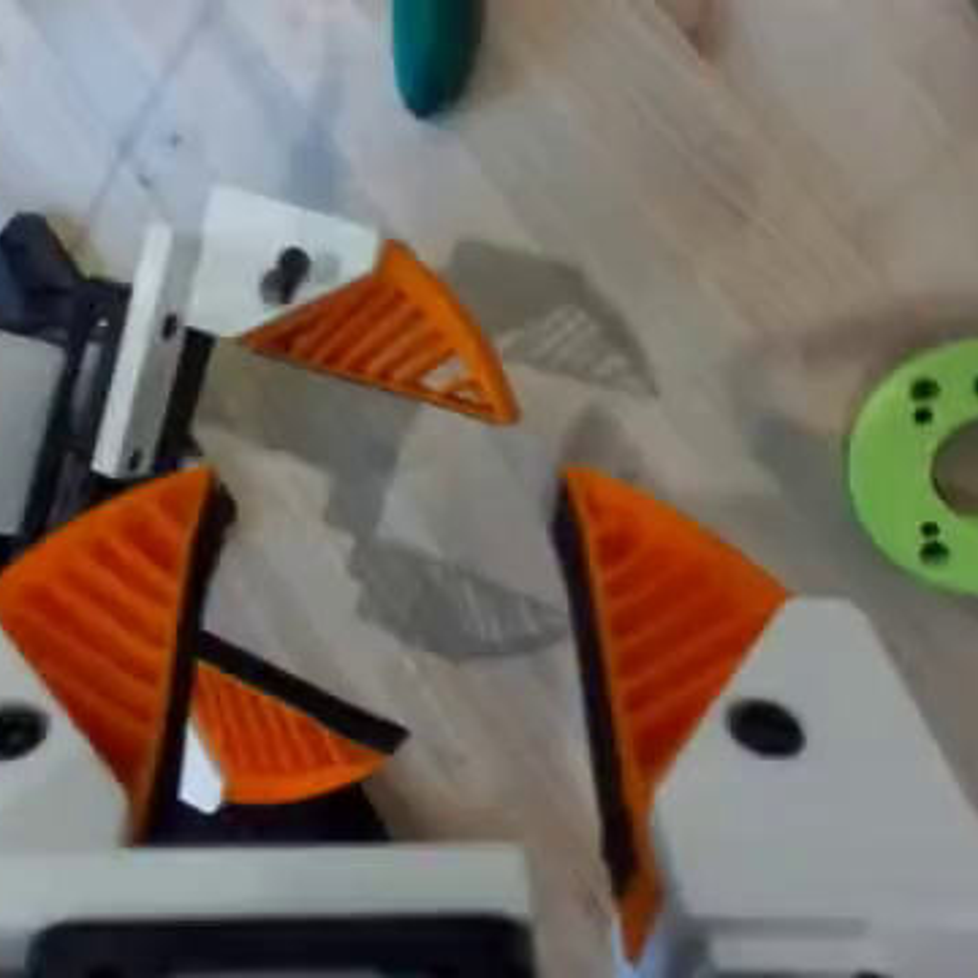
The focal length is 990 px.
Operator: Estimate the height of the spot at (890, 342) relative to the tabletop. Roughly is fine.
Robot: 0.00 m
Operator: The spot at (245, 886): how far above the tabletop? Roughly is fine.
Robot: 0.36 m
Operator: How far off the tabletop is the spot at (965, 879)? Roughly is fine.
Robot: 0.33 m
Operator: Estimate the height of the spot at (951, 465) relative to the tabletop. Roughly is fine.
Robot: 0.00 m
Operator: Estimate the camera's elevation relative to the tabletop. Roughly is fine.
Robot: 0.41 m
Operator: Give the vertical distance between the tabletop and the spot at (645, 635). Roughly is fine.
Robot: 0.31 m
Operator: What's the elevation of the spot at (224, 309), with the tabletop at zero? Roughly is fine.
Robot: 0.18 m
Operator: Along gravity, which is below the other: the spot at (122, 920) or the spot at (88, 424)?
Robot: the spot at (88, 424)
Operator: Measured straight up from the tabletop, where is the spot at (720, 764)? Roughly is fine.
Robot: 0.33 m
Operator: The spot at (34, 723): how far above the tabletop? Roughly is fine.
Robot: 0.35 m
